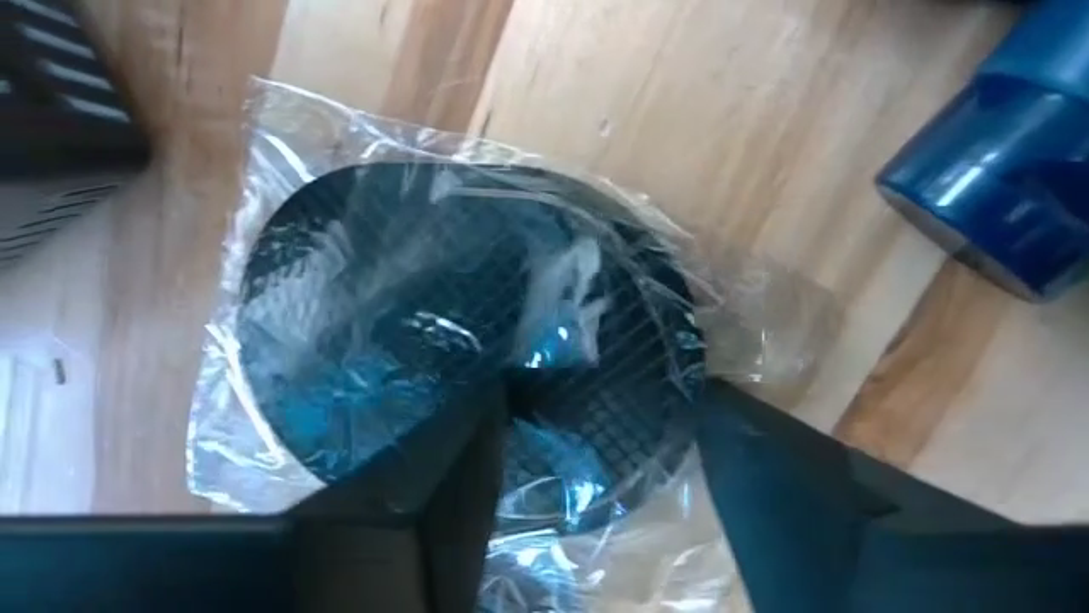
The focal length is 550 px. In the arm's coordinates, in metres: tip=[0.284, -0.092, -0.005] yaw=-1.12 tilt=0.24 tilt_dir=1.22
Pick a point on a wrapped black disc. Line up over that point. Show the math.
Wrapped black disc: pixel (461, 324)
Going straight down, the gripper lands at: (598, 407)
Gap right in the image ≈ -0.022 m
Gap up in the image ≈ 0.018 m
Image right, in the arm's axes = (cos(yaw), sin(yaw)) = (cos(-1.12), sin(-1.12)) = (0.436, -0.900)
Image up, in the arm's axes = (-sin(yaw), cos(yaw)) = (0.900, 0.436)
Move = gap right × image right + gap up × image up = -0.022 × (0.436, -0.900) + 0.018 × (0.900, 0.436) = (0.007, 0.028) m
Goal = tip + move = (0.284, -0.092) + (0.007, 0.028) = (0.291, -0.064) m
Length of the move = √(0.007² + 0.028²) = 0.029 m
Lined up to begin with (within 0.02 m)? 0.029 ≥ 0.02, so no
